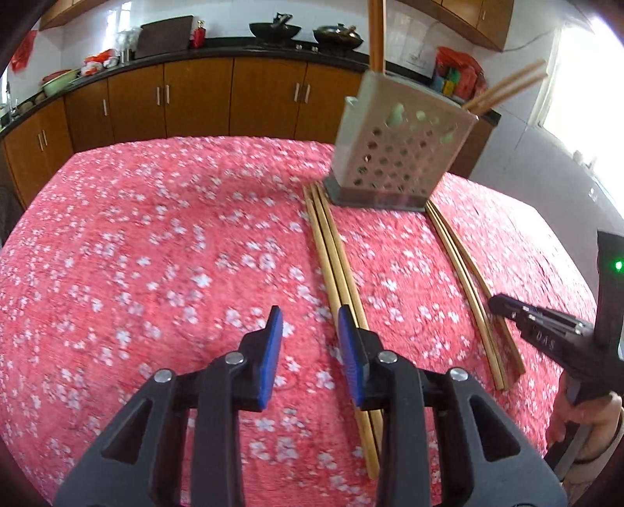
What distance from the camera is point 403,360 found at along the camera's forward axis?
0.242 ft

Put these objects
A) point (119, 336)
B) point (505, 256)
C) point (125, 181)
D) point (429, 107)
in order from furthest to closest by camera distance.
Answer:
1. point (505, 256)
2. point (125, 181)
3. point (429, 107)
4. point (119, 336)

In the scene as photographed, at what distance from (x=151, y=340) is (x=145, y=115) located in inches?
56.58

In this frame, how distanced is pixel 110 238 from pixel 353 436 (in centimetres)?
25.1

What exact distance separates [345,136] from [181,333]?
22.4 centimetres

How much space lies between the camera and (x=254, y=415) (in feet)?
0.364

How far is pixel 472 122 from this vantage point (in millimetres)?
183

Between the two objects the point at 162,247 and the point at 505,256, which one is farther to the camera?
the point at 505,256

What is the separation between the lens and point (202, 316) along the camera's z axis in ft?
0.476

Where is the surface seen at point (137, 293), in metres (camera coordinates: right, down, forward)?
(-0.128, 0.029, 0.142)

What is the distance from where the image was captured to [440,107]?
17.0 centimetres

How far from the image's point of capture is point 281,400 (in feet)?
0.395

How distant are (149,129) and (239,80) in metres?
0.589

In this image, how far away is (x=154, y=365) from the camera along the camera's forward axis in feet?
0.374

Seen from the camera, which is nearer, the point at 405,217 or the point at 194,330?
the point at 194,330

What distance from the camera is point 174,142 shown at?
0.296 metres

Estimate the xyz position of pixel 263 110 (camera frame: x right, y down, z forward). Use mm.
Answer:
(-265, -793, 1135)

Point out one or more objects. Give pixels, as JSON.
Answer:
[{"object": "thicker upright wooden handle", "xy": [376, 35]}]
